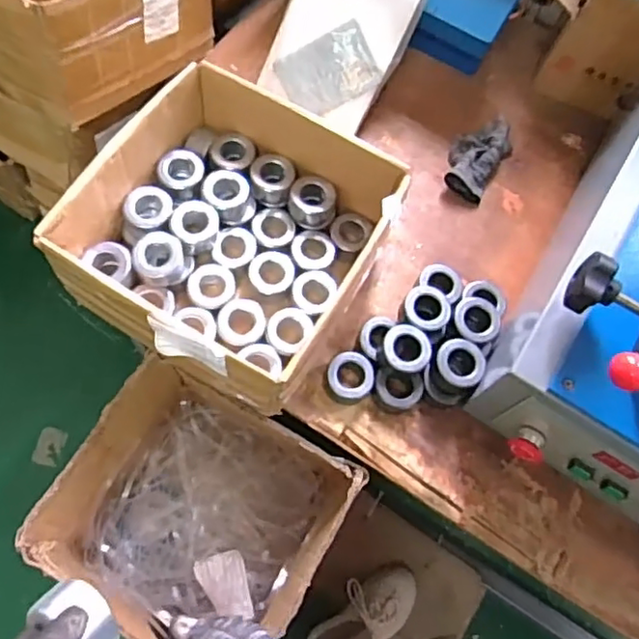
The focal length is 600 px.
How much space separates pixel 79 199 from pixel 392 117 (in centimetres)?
51.4

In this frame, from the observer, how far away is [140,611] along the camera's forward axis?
0.85 meters

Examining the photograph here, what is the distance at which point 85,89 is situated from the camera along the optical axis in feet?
2.60

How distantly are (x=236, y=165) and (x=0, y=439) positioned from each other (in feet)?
3.03

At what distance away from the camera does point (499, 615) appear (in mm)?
1301

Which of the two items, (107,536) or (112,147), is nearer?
(112,147)

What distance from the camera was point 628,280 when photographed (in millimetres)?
681

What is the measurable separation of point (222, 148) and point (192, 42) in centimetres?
22.5

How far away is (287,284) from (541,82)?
0.56 m

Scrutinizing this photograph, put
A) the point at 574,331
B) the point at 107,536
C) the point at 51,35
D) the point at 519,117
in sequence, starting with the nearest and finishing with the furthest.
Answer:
the point at 574,331 → the point at 51,35 → the point at 107,536 → the point at 519,117

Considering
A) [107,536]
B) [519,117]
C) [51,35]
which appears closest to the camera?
[51,35]

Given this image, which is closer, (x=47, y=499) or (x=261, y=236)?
(x=47, y=499)

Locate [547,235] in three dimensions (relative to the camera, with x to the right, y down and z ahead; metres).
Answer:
(0.333, -0.126, 0.893)

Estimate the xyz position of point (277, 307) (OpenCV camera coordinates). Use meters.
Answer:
(-0.057, -0.018, 0.807)

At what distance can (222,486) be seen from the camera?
3.083ft

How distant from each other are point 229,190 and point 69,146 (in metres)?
0.29

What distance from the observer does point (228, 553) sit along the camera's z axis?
0.86 meters

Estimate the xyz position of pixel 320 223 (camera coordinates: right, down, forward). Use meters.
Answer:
(0.001, -0.133, 0.819)

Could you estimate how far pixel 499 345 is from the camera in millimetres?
799

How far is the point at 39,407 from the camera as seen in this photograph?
1.36m

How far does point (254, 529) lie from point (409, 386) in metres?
0.34

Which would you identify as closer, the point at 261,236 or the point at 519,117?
the point at 261,236

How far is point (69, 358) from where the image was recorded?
1.38 metres
